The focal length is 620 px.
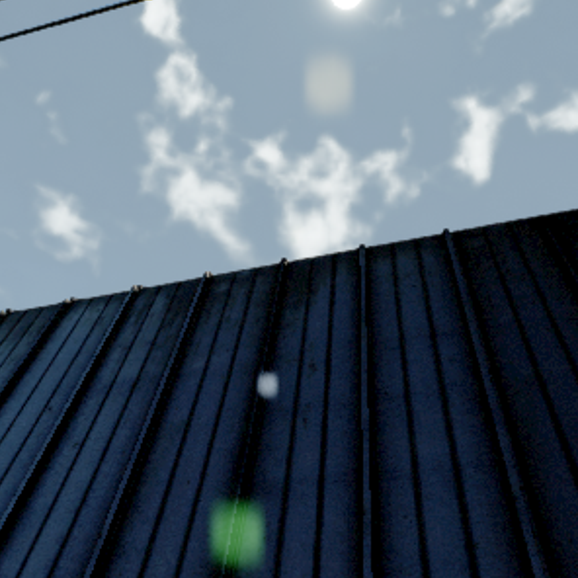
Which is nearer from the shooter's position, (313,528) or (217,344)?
(313,528)

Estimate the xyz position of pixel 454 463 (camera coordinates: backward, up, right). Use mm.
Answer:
(-6498, -1844, 1719)

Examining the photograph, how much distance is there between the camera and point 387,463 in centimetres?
672

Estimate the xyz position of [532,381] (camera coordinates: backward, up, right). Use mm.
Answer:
(-7210, -1093, 2803)

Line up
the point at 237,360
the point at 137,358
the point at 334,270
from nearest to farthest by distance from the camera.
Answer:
the point at 237,360 < the point at 137,358 < the point at 334,270

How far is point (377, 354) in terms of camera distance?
834 centimetres

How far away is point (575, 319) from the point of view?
7944 millimetres

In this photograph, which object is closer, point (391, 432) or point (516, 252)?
point (391, 432)

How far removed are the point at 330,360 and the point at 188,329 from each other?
8.85ft

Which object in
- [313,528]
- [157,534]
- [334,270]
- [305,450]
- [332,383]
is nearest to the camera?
[313,528]

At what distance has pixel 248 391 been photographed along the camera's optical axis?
27.5 feet

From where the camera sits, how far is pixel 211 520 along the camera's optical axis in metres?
6.67

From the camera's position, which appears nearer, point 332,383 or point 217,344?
point 332,383

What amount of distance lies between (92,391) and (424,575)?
5702 mm

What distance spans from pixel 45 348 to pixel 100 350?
139 cm

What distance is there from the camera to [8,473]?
26.9 ft

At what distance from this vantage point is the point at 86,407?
9.01 metres

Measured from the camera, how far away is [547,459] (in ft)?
20.5

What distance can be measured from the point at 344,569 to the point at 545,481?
2123 millimetres

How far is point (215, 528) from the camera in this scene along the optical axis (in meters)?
6.57

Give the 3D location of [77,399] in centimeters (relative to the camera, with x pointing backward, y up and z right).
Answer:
(-917, -166, -313)

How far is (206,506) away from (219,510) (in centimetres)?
19

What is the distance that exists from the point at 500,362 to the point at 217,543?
3.94 m
